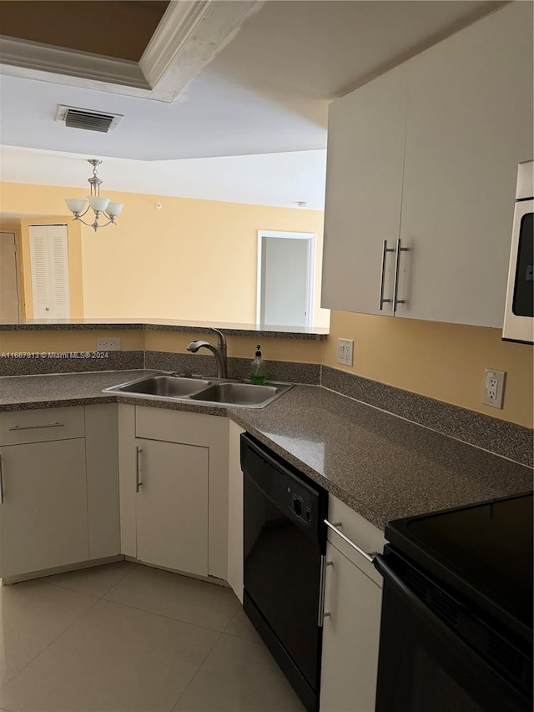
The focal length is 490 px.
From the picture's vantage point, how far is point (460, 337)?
66.6 inches

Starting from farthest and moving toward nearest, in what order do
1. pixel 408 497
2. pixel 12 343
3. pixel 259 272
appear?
1. pixel 259 272
2. pixel 12 343
3. pixel 408 497

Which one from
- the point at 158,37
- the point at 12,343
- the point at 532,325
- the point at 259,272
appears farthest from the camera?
the point at 259,272

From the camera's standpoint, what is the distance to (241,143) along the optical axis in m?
2.62

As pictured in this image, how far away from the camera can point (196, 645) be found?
1.93 metres

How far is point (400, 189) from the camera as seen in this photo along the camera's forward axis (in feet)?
4.92

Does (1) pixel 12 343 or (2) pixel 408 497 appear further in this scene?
(1) pixel 12 343

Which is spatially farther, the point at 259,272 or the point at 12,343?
the point at 259,272

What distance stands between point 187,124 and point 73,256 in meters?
4.03

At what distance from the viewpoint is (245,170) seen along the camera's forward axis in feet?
15.2

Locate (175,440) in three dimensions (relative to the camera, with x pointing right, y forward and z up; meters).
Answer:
(-0.41, 2.19, -0.38)

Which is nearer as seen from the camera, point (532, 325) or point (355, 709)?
point (532, 325)

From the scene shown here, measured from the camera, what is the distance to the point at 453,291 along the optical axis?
1.32 m

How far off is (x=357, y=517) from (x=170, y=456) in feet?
3.82

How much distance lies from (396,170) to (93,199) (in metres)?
3.70

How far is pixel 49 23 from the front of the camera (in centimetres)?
172

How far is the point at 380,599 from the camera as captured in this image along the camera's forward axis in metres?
1.19

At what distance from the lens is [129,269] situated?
19.8 feet

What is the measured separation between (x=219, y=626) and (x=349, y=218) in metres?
1.72

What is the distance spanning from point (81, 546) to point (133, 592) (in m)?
0.33

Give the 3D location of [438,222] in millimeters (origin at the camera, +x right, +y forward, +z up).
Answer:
(480, 1364, 374)

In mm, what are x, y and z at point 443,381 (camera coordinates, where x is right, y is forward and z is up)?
(644, 1777, -94)

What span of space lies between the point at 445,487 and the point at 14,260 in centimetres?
747
